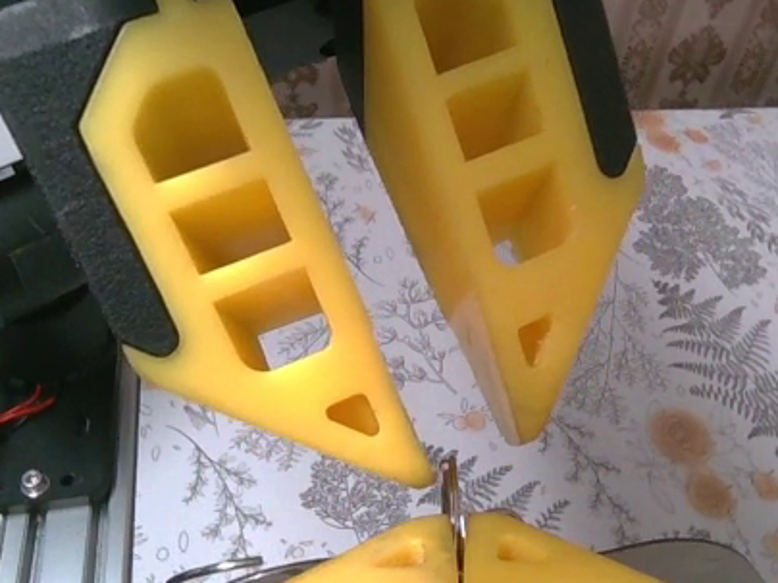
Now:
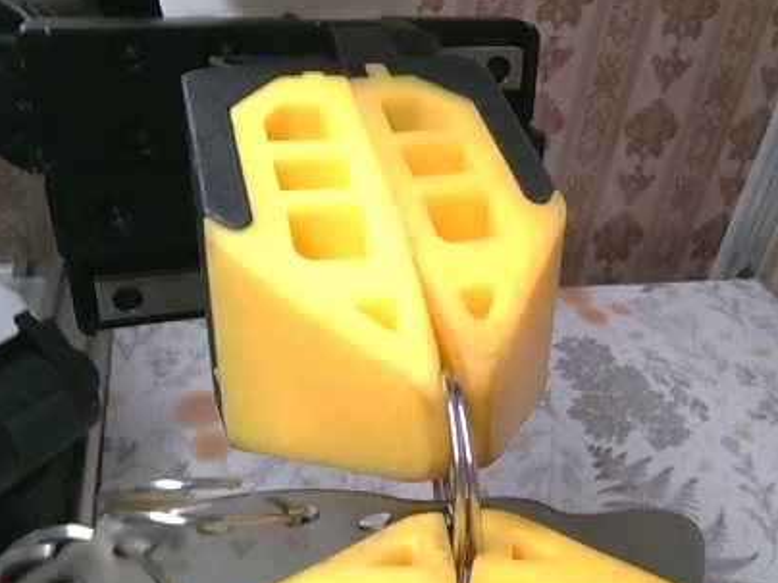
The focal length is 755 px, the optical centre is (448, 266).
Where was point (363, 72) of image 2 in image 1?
moved
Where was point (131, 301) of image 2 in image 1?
moved
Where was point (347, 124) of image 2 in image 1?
moved
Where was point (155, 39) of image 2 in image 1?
moved
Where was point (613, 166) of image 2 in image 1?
out of view
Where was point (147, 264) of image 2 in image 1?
moved
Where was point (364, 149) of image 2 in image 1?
moved
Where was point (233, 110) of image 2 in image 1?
moved
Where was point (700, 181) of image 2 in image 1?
out of view
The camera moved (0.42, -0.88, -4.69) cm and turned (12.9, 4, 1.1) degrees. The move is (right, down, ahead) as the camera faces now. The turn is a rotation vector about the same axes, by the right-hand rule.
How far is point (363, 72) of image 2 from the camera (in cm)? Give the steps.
Same point in image 1: it moved, so can't triangulate
Estimated depth: about 12.4 cm
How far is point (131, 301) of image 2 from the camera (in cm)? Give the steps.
Same point in image 1: it moved, so can't triangulate
Estimated depth: about 15.7 cm
